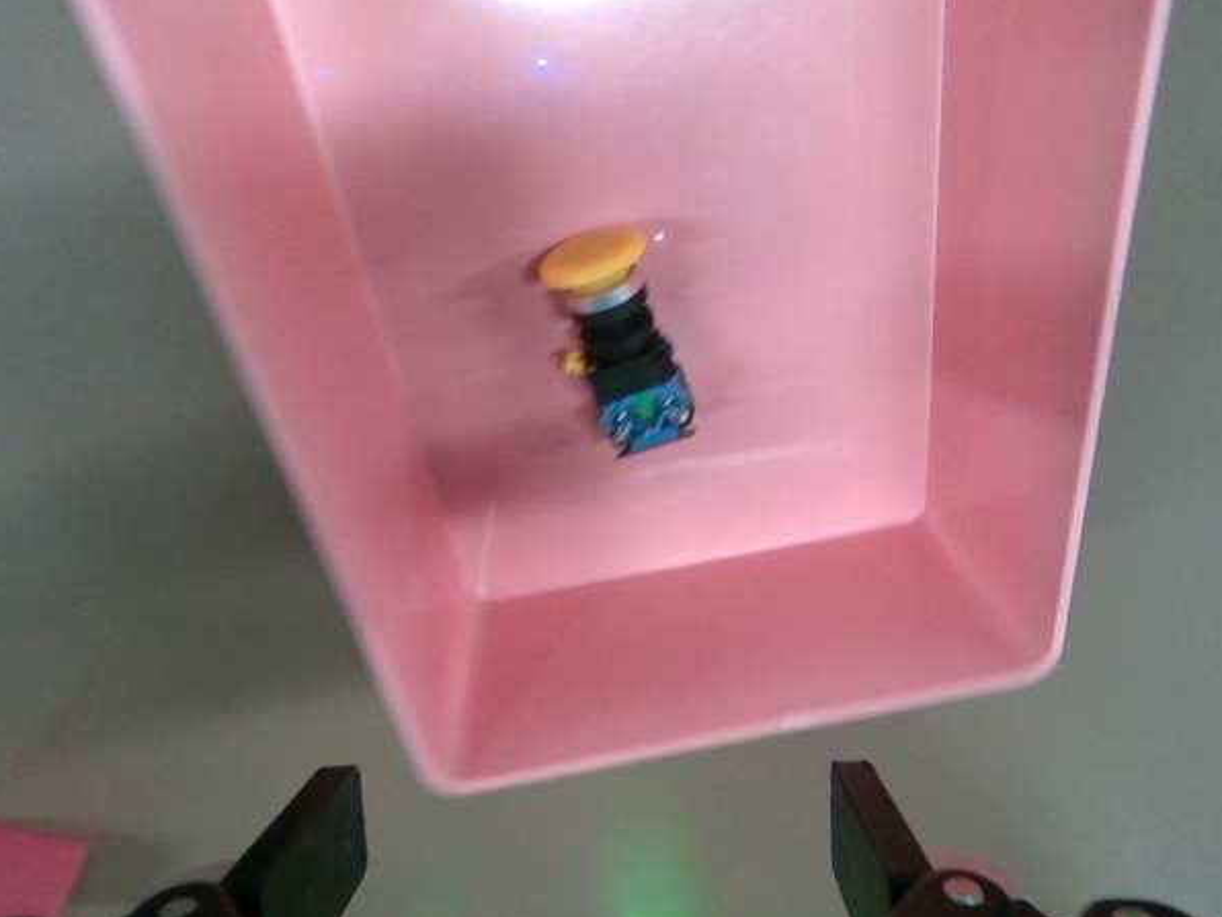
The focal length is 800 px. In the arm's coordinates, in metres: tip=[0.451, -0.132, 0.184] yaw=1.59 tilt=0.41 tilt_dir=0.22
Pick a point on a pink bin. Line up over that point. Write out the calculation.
Pink bin: at (880, 185)
Where the gripper would land: (576, 405)
Gap right in the picture ≈ 0.117 m
Gap up in the picture ≈ 0.084 m
Picture right, in the arm's axes = (cos(yaw), sin(yaw)) = (cos(1.59), sin(1.59)) = (-0.019, 1.000)
Picture up, in the arm's axes = (-sin(yaw), cos(yaw)) = (-1.000, -0.019)
Move = gap right × picture right + gap up × picture up = 0.117 × (-0.019, 1.000) + 0.084 × (-1.000, -0.019) = (-0.086, 0.115) m
Goal = tip + move = (0.451, -0.132) + (-0.086, 0.115) = (0.365, -0.017) m
Distance to move = √((-0.086)² + 0.115²) = 0.144 m
Already lined up (within 0.02 m)? 0.144 ≥ 0.02, so no
